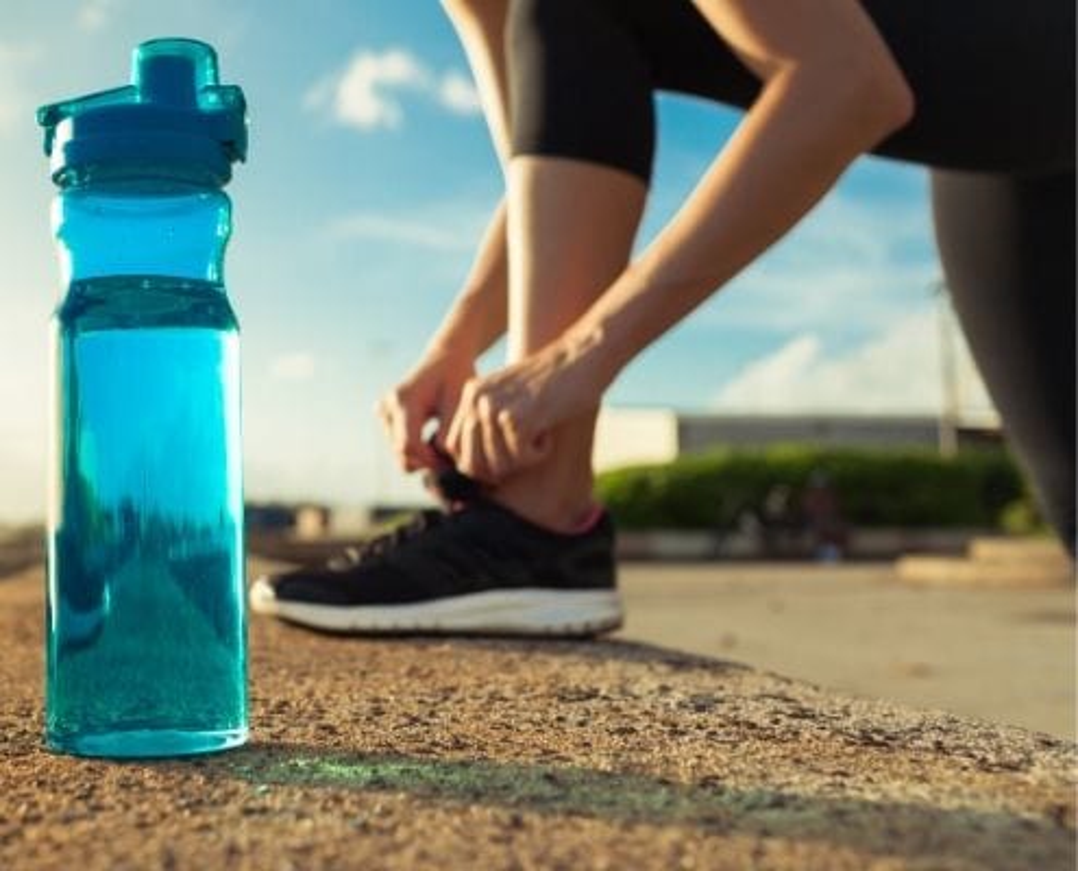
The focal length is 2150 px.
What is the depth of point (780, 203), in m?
1.069
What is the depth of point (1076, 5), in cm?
115.1
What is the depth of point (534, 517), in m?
1.189
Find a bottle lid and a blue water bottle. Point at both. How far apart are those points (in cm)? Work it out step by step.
Bottle lid: at (153, 118), depth ≈ 84.6 cm
Blue water bottle: at (149, 419), depth ≈ 84.1 cm
Gap in the image plane ≈ 11.8 cm
Depth gap = 84.6 - 84.1 = 0.5 cm
Total distance = sqrt(gap in the image plane^2 + depth gap^2) = sqrt(11.8^2 + 0.5^2) = 11.8 cm
